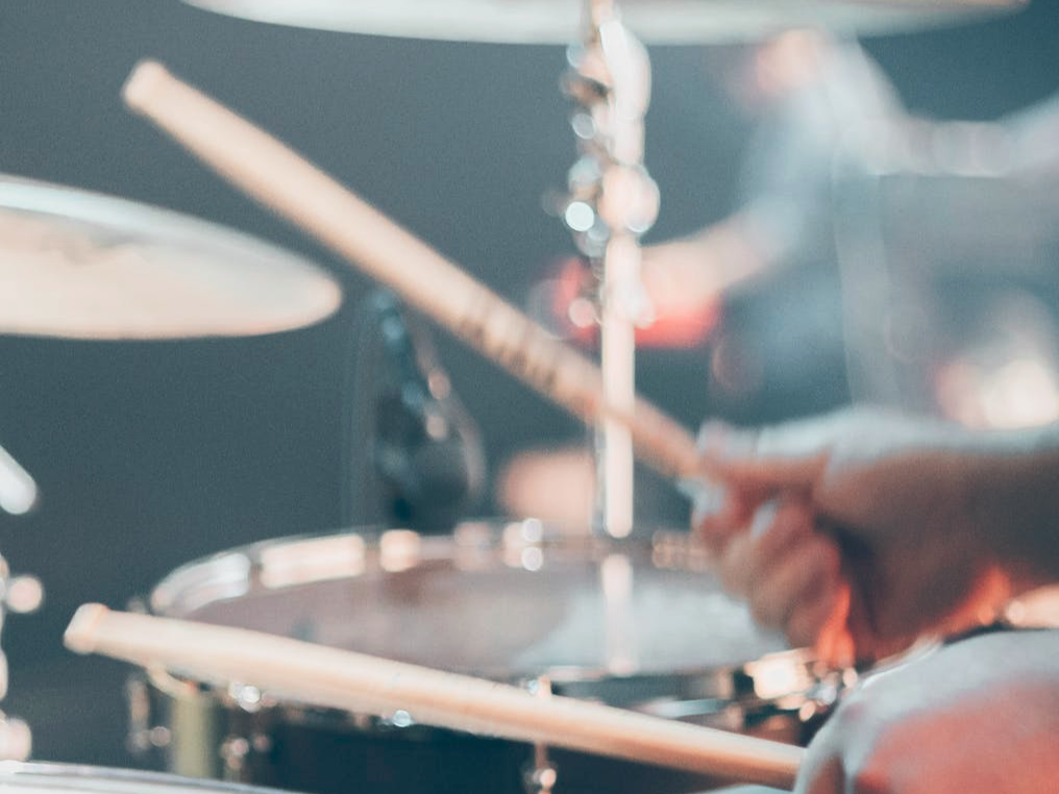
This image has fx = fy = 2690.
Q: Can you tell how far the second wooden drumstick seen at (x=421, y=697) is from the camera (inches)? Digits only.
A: 37.8
